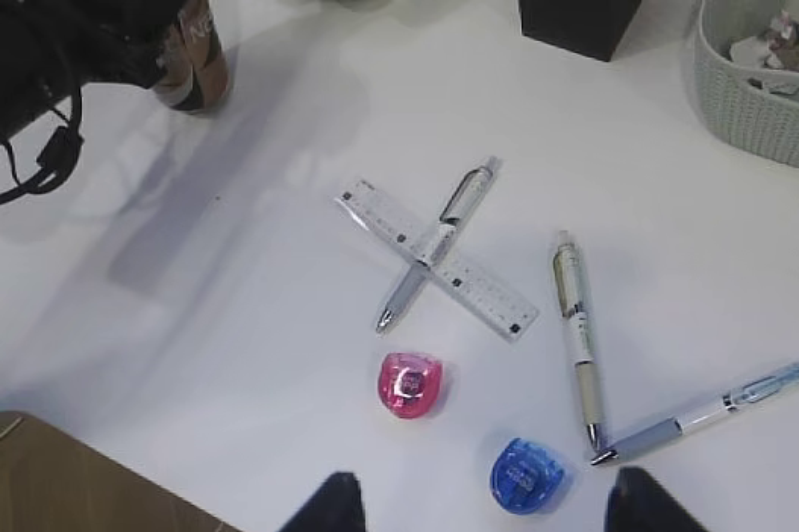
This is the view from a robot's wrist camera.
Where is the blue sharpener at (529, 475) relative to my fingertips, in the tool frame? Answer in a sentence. Shift 32 mm to the right, 179 mm down and 257 mm forward.
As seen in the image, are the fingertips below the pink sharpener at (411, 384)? Yes.
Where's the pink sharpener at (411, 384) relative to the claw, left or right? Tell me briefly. Left for the pink sharpener at (411, 384).
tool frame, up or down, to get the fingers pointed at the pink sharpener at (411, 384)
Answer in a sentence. In gripper coordinates, the vertical direction toward the pink sharpener at (411, 384) is down.
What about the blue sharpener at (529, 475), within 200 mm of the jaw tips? No
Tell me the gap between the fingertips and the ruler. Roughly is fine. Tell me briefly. Looks like 375 mm.
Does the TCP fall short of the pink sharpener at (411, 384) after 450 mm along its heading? No
